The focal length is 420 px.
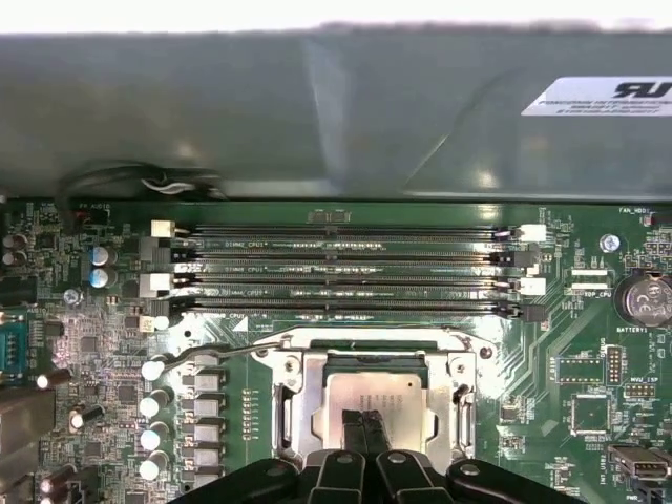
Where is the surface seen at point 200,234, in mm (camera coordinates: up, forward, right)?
(9, 174, -57)

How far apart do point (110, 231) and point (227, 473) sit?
0.114 meters

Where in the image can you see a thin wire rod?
(226,348)

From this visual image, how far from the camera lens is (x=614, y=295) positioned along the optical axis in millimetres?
174

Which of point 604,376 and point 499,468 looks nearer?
point 499,468

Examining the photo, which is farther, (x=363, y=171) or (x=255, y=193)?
(x=255, y=193)

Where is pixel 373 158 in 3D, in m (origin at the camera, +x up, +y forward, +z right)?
(0.027, 0.116, 0.010)

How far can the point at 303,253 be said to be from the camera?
175 mm

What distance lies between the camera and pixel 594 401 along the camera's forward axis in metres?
0.174

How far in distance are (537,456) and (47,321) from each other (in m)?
0.217

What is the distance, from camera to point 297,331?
0.571ft

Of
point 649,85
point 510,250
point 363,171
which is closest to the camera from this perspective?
point 649,85

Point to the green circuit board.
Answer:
[588,345]

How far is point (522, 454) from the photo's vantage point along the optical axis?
0.571ft

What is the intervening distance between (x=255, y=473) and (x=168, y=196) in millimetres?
119

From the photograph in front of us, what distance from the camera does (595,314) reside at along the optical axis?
17.4 centimetres

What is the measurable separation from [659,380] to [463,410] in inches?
3.39

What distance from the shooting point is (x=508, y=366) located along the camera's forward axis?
174 mm

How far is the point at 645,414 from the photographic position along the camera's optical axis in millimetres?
174
